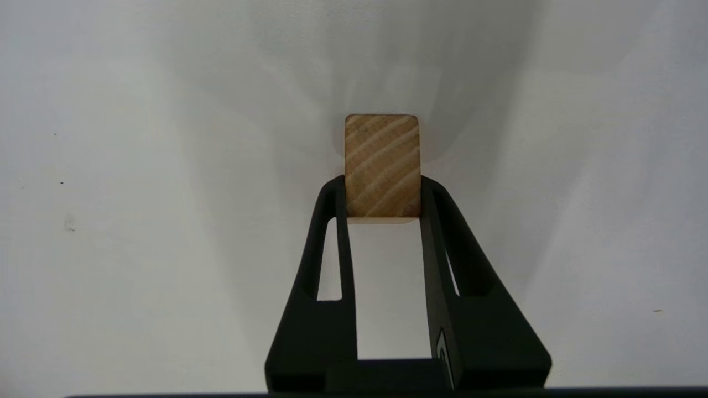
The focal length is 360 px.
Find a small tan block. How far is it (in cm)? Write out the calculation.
Position in the image: (381, 163)
Endpoints: (382, 114), (382, 218)
Apparent size = 218 - 114 = 104 px
Real size ≈ 3.4 cm
Distance from the camera = focal length * real size / apparent size = 360 * 3.4 / 104 = 11.8 cm
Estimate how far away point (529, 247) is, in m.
0.155
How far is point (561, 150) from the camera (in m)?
0.126
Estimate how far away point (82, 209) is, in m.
0.154
